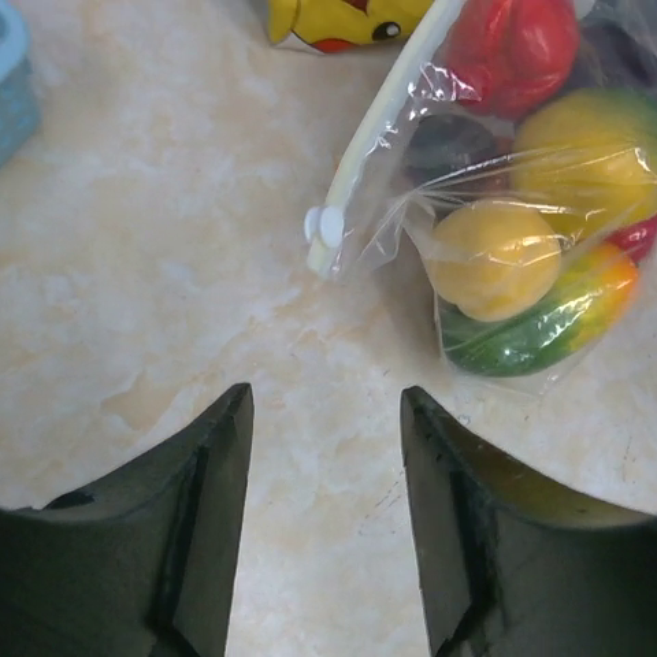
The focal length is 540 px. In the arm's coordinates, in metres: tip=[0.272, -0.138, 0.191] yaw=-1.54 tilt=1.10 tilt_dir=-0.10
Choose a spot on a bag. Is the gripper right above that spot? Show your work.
Bag: at (519, 137)
Where the gripper would land: (260, 424)
Offset right in the image ≈ 0.107 m
Offset up in the image ≈ 0.130 m
Image right, in the arm's axes = (cos(yaw), sin(yaw)) = (cos(-1.54), sin(-1.54)) = (0.031, -1.000)
Image up, in the arm's axes = (-sin(yaw), cos(yaw)) = (1.000, 0.031)
Move = offset right * image right + offset up * image up = 0.107 * (0.031, -1.000) + 0.130 * (1.000, 0.031) = (0.133, -0.103) m
Target = tip + move = (0.272, -0.138) + (0.133, -0.103) = (0.405, -0.241) m
Length of the move = sqrt(0.133^2 + (-0.103)^2) = 0.168 m
Lined up (within 0.02 m)? 0.168 >= 0.02, so no
